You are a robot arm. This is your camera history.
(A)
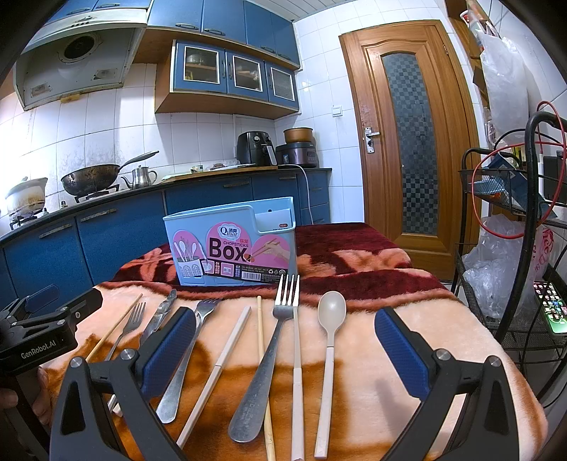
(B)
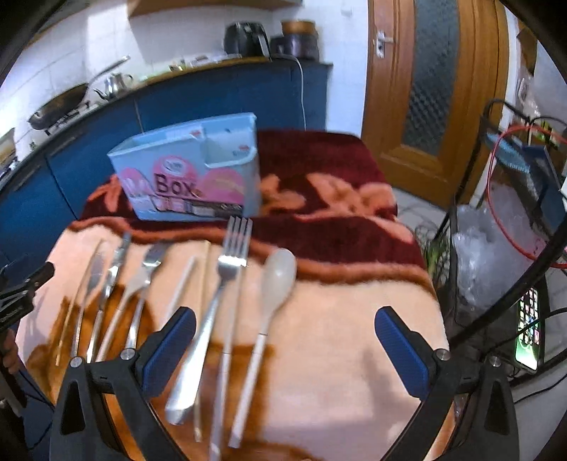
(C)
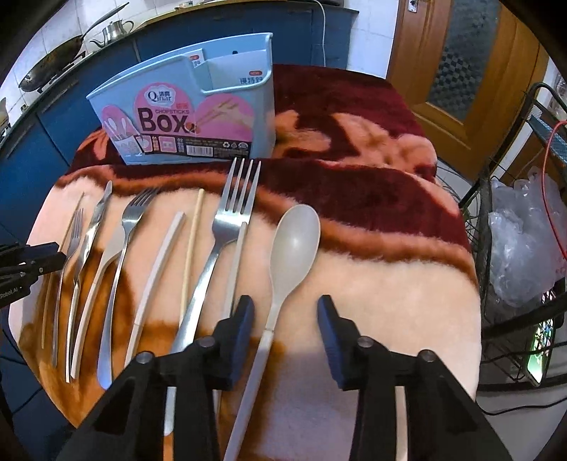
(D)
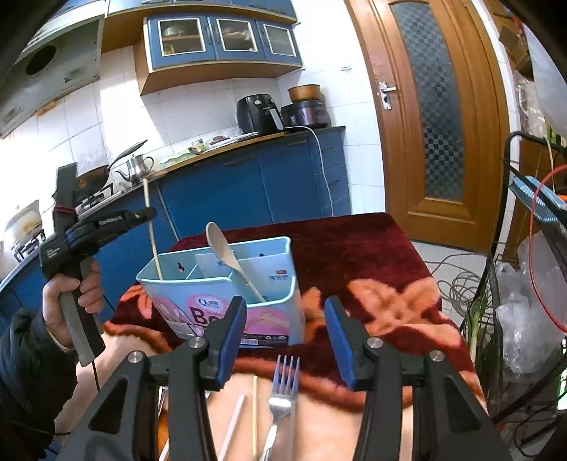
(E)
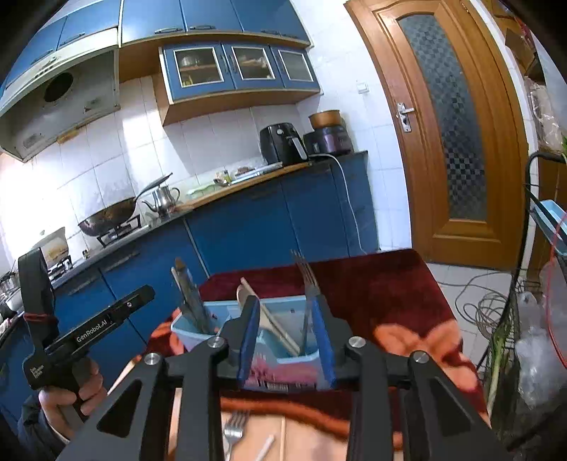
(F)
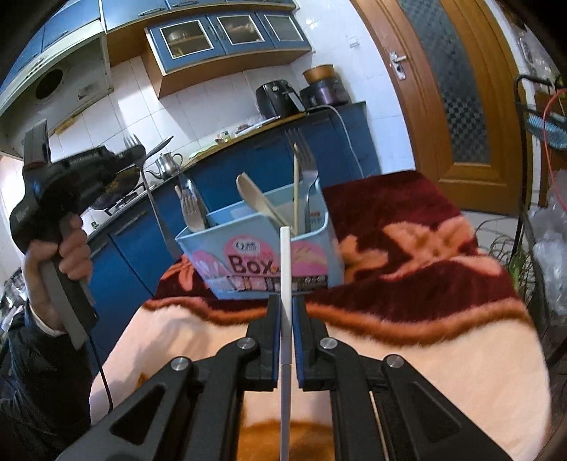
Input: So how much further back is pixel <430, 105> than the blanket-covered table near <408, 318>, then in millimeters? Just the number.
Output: 660
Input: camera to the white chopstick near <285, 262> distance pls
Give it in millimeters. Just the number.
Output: 138
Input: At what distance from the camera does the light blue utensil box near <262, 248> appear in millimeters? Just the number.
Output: 223
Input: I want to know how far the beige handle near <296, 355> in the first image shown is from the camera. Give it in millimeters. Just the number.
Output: 155
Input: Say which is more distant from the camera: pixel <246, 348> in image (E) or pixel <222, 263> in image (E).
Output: pixel <222, 263> in image (E)
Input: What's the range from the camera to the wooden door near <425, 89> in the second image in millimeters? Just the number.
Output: 777
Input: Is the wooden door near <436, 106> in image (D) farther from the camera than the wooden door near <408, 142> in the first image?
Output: no
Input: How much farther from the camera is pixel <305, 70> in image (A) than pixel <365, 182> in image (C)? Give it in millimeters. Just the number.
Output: 1232
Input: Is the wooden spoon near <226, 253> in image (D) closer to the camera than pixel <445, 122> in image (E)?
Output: yes
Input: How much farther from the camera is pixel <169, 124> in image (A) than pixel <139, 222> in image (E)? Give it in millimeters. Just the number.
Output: 270
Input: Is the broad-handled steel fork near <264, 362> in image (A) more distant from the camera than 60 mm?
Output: yes
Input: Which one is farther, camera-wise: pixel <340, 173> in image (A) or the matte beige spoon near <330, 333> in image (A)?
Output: pixel <340, 173> in image (A)
